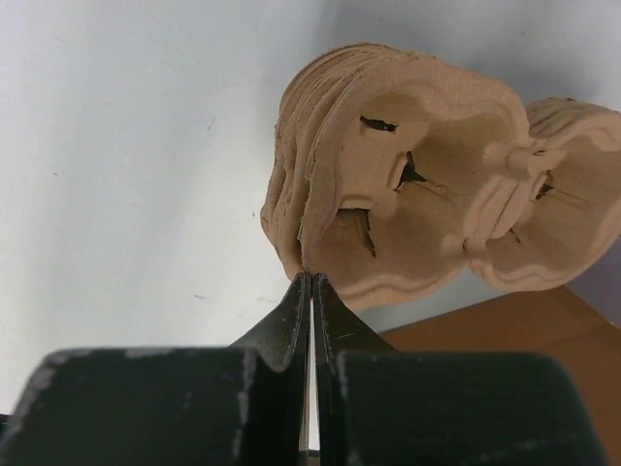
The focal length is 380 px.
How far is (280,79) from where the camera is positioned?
209 mm

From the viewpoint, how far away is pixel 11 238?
0.766 ft

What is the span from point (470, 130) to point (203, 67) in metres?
0.140

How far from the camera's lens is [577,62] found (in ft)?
0.752

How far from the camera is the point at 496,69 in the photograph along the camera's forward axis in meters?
0.225

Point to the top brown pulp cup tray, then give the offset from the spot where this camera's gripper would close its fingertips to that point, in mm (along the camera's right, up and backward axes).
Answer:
(417, 185), offset (59, 45, -65)

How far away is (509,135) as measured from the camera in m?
0.165

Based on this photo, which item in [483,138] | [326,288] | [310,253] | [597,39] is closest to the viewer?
[326,288]

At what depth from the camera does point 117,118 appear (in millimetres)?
207

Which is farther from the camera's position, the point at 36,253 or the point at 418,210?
the point at 36,253

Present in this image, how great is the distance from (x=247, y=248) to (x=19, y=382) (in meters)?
0.215

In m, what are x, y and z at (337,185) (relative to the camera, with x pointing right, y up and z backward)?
(0.009, 0.019, -0.146)

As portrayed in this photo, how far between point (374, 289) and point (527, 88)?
0.554ft

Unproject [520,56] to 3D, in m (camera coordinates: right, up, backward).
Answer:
(0.122, 0.106, -0.223)

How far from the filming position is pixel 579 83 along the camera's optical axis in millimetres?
236

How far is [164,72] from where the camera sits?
0.199 metres

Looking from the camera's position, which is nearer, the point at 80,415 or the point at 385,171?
the point at 80,415
